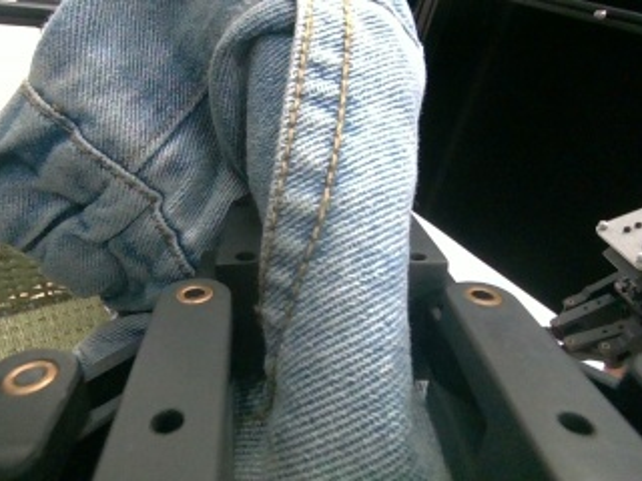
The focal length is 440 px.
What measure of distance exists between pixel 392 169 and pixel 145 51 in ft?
0.205

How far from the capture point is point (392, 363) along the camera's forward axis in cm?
7.1

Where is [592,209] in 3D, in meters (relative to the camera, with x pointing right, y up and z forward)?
(0.695, 0.080, 1.175)

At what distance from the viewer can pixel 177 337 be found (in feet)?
0.204

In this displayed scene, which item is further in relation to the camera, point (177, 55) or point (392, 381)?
point (177, 55)

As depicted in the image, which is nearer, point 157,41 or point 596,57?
point 157,41

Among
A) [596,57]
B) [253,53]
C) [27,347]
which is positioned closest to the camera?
[253,53]

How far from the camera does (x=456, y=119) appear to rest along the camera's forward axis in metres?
1.497

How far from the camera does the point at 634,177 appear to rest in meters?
1.088

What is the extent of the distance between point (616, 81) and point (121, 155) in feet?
4.297

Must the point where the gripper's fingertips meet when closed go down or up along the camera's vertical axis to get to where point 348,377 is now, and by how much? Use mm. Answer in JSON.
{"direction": "down", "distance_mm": 20}

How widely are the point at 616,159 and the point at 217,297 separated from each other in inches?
50.91

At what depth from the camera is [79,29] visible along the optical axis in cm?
9.0

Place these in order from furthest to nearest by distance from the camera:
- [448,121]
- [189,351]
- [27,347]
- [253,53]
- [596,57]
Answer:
[448,121] > [596,57] > [27,347] > [253,53] > [189,351]

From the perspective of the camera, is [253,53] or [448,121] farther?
[448,121]

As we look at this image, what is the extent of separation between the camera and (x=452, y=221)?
61.48 inches

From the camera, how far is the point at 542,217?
1291mm

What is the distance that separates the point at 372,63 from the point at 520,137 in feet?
4.585

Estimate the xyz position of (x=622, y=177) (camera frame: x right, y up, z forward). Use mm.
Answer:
(726, 153, 1109)

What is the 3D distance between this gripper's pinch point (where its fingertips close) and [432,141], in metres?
1.568

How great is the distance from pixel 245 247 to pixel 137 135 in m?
0.039

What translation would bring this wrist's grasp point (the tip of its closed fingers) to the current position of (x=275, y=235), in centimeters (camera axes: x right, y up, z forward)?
(-0.8, 0.3, -3.8)

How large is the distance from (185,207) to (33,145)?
36 millimetres

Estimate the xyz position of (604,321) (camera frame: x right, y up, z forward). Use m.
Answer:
(0.221, -0.064, 0.358)

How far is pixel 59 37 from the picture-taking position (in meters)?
0.090

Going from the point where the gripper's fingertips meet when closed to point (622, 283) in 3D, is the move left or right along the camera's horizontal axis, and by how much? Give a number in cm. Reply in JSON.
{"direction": "right", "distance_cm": 22.7}

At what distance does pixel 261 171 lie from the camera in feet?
0.273
